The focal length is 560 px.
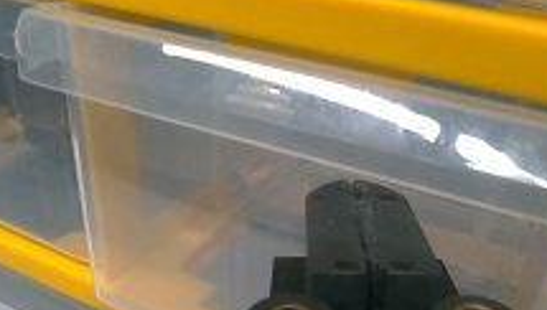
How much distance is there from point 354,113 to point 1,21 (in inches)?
3.60

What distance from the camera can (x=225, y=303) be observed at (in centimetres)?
15.6

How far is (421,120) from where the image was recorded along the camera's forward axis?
0.097 metres

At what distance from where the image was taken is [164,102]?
122 millimetres

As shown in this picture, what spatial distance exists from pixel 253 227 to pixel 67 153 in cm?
6.5

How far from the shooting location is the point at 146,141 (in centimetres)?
14.6

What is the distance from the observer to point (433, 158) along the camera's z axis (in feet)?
0.321

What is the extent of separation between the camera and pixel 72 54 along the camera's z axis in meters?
0.129

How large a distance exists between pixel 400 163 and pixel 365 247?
0.020 meters

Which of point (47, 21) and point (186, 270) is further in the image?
point (186, 270)

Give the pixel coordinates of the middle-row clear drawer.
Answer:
[278,166]

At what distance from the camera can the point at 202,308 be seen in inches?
6.23

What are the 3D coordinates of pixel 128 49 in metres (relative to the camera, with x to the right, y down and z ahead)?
(-0.030, -0.022, 0.122)

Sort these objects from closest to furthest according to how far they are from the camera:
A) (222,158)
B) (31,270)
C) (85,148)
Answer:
(222,158), (85,148), (31,270)

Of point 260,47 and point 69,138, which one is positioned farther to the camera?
point 69,138

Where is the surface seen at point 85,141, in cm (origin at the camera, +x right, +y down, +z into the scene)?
(-4.9, -0.3, 14.9)

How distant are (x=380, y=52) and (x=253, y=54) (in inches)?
1.05

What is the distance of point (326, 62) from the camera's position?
0.105m
